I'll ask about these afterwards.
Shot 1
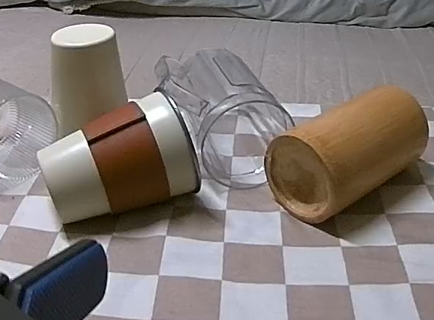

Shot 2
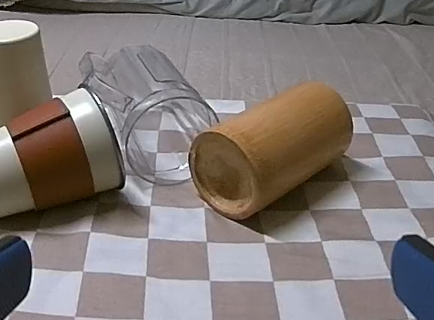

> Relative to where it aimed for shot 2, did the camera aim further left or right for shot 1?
Left
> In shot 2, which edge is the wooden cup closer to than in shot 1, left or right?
Left
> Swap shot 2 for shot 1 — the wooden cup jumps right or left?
Right
